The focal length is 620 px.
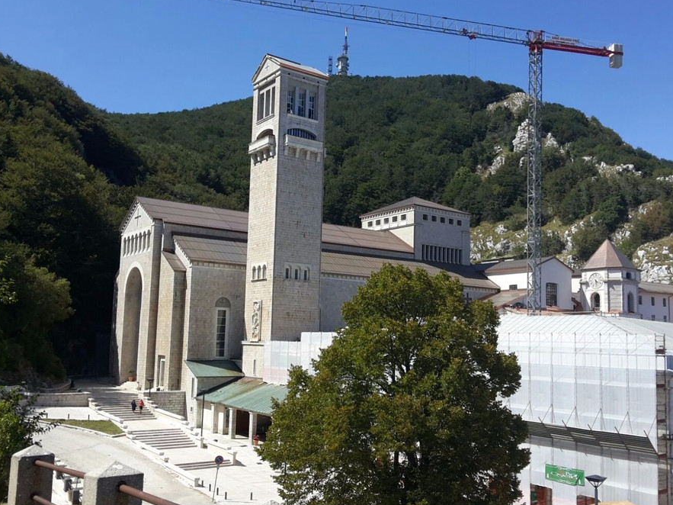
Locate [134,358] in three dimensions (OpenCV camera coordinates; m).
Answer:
(-15.55, 8.13, 47.67)

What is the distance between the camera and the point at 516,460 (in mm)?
17460

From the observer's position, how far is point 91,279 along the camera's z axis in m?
54.6

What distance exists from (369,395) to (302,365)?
17126 mm

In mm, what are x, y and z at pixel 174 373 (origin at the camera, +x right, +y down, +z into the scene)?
(-10729, 8028, 41101)

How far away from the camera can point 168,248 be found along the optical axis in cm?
4410

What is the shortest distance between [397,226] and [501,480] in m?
42.5

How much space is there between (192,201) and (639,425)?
2617 inches

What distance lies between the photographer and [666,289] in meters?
70.4

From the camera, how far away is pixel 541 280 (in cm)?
5494

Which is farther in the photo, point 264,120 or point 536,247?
point 536,247

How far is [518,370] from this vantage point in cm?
1835

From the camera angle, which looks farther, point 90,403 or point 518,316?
point 90,403

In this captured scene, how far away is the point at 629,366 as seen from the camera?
856 inches

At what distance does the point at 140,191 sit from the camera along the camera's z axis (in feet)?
234

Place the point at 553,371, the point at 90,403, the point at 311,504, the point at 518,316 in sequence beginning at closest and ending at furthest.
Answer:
1. the point at 311,504
2. the point at 553,371
3. the point at 518,316
4. the point at 90,403

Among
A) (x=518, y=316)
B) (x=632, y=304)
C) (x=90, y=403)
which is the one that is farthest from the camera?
(x=632, y=304)

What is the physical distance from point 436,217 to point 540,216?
1016 cm

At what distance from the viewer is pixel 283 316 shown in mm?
38644

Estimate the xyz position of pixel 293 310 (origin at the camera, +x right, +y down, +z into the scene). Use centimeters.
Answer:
(-269, 364, 3908)

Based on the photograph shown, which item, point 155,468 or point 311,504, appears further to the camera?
point 155,468

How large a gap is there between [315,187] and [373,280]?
21.6 meters

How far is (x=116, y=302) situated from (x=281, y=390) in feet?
69.6
